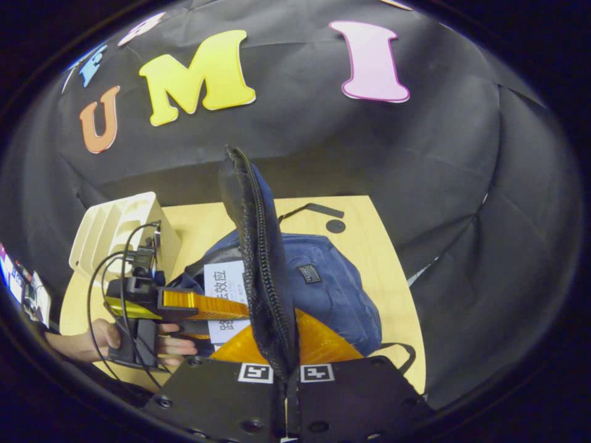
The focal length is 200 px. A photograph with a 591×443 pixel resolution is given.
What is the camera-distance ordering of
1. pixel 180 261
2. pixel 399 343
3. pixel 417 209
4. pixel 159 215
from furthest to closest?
1. pixel 417 209
2. pixel 180 261
3. pixel 159 215
4. pixel 399 343

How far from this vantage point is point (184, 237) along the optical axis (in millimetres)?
597

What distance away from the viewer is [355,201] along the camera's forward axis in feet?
2.223

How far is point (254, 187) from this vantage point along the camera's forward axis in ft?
0.386

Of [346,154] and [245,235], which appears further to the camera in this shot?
[346,154]

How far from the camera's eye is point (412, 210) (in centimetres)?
61.7

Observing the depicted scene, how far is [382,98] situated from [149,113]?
2.295 feet

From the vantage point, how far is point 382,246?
51.5cm

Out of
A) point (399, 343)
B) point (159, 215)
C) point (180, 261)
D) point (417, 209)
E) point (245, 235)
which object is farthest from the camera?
point (417, 209)

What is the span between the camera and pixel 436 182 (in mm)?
519

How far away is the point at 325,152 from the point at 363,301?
1.453 ft

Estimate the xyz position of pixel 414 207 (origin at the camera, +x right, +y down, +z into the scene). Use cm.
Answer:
(40.6, -6.3, 60.8)

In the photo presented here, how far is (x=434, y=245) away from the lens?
0.673m

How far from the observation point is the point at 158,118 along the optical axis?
471 millimetres

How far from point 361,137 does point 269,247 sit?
517 millimetres

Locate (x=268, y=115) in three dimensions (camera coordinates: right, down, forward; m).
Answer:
(-0.065, -0.326, 0.474)

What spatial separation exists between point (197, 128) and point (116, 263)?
1.590 feet

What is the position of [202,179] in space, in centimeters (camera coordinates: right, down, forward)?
(-31.4, -17.2, 63.2)

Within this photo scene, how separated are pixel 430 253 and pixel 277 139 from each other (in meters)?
0.749

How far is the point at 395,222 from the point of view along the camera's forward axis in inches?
26.35

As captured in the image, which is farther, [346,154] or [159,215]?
[346,154]

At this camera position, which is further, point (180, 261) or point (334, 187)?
point (334, 187)

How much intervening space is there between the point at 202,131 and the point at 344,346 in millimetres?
652
